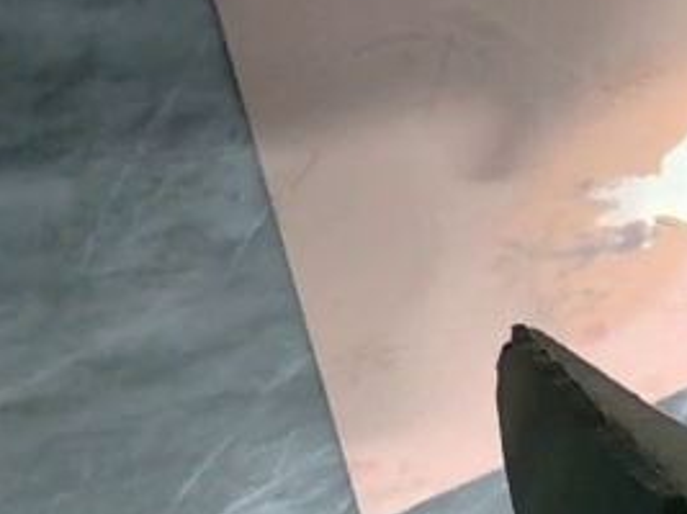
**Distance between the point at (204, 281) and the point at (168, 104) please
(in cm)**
approximately 3.7 cm

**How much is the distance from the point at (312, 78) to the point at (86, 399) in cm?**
approximately 7.0 cm

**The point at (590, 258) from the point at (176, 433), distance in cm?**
approximately 7.9 cm

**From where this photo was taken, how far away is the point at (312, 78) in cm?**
approximately 14.1 cm

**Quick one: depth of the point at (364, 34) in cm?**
approximately 13.8 cm

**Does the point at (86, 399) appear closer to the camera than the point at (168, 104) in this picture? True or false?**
false

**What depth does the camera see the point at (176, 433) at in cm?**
approximately 19.5 cm

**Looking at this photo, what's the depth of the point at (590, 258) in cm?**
approximately 19.7 cm

